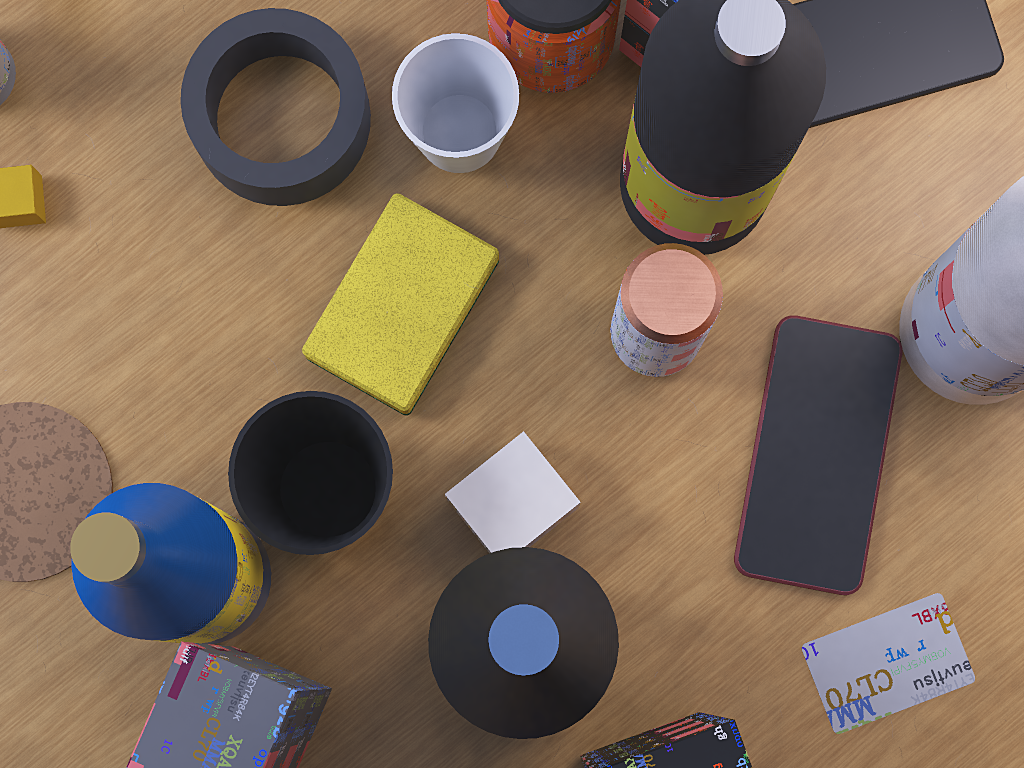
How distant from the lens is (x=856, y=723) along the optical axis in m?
1.226

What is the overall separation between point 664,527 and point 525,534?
92 mm

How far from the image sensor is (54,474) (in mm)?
1243

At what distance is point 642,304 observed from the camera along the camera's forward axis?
1123mm

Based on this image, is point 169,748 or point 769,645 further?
point 769,645

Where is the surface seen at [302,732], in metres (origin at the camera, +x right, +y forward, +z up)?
(-0.111, 1.157, -0.185)

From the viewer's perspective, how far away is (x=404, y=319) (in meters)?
1.233

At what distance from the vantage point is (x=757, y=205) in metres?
1.164

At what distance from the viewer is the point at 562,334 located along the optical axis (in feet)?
4.125

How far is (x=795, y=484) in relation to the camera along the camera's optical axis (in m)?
1.237

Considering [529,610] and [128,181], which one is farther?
[128,181]

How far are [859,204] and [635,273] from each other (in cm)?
20.3

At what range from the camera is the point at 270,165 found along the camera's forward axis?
122.2cm

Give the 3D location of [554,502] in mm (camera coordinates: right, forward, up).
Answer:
(23, 1199, -65)

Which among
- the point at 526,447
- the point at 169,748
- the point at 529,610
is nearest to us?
the point at 529,610

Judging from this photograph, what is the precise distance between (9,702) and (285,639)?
160mm

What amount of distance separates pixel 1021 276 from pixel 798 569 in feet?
0.925
